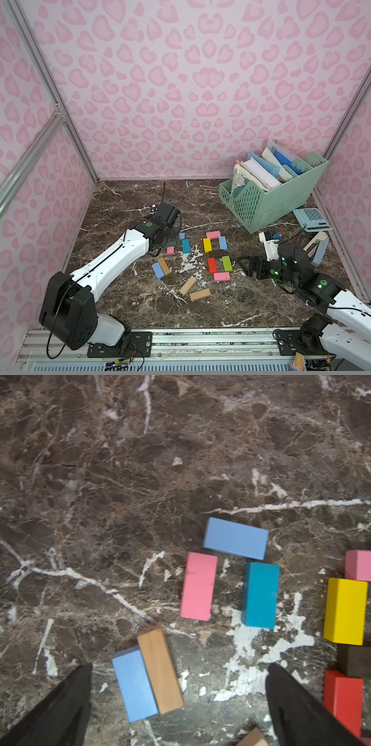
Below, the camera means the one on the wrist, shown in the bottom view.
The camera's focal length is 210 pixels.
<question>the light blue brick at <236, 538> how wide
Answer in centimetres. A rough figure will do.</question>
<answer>3 cm</answer>
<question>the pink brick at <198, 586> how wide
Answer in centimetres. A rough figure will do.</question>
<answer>3 cm</answer>
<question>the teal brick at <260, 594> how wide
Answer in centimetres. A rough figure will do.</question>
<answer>3 cm</answer>
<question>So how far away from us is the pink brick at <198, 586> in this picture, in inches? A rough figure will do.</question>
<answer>8 in</answer>
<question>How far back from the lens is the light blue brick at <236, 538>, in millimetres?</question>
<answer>207 mm</answer>
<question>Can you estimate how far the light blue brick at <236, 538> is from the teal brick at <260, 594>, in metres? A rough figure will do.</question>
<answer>0.06 m</answer>
